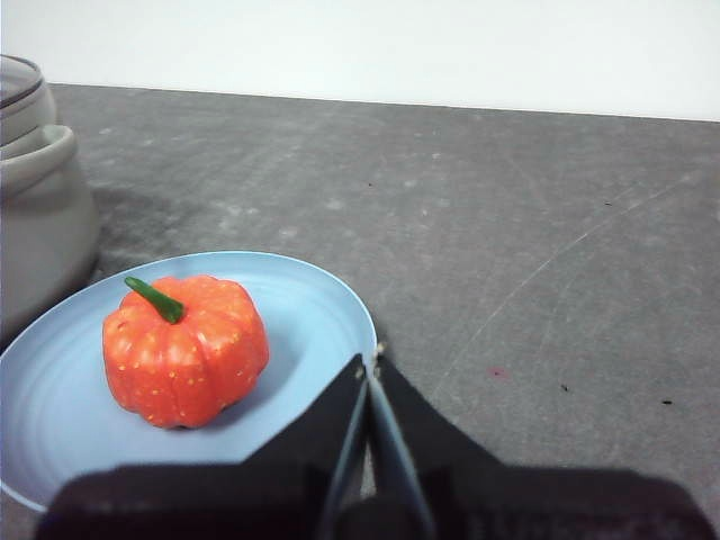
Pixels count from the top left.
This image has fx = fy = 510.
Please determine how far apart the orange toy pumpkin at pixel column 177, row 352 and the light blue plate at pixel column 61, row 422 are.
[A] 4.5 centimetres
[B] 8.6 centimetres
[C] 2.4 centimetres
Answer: [B] 8.6 centimetres
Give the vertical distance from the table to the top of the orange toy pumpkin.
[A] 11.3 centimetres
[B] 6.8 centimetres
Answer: [B] 6.8 centimetres
